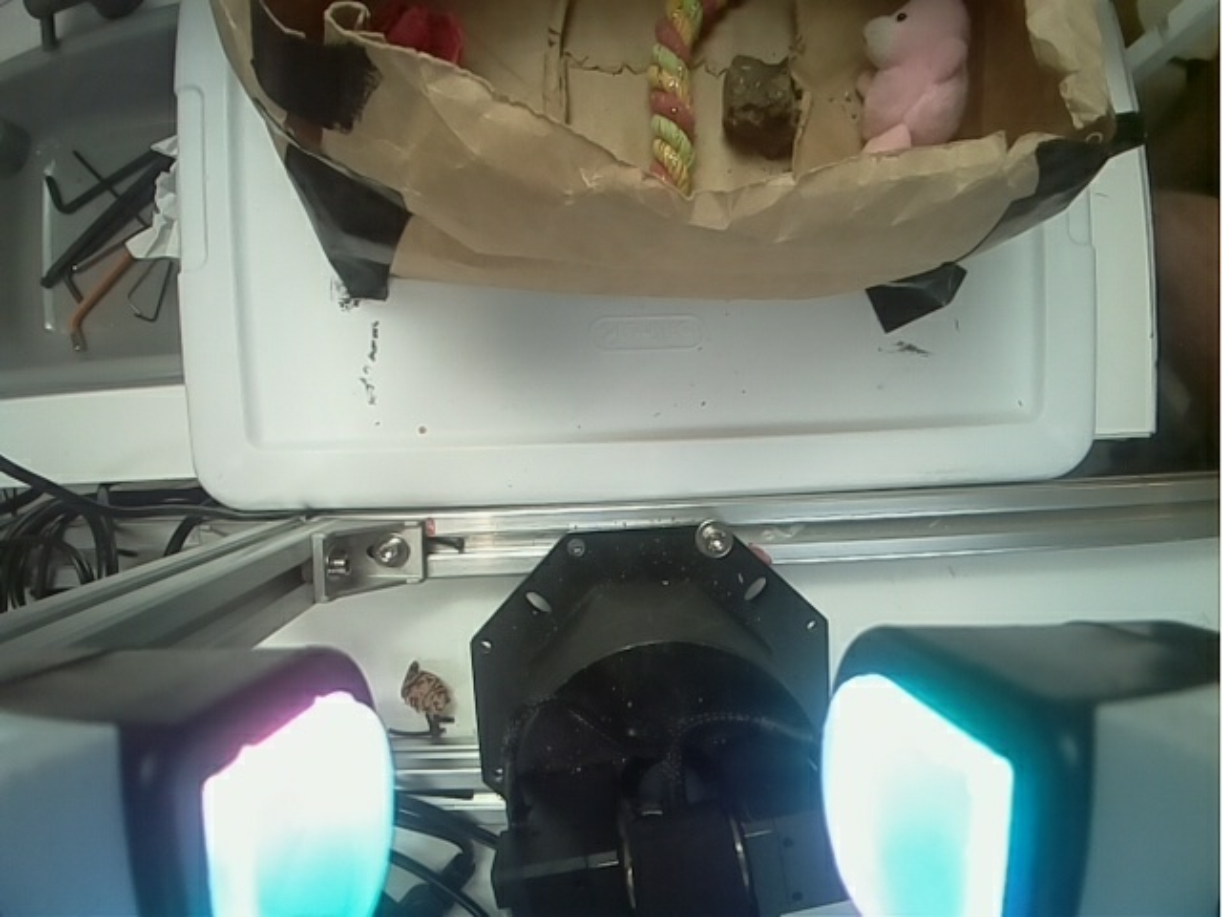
**Looking at this photo, what's the depth of the aluminium rail (m)? Just the number.**
0.300

**How wide is the rock, so I know how far to open the claw (m)? Just the number.**
0.032

**Based on this photo, what's the distance between the rock at (x=762, y=102) and the aluminium rail at (x=512, y=543) (m)? Just the number.**
0.224

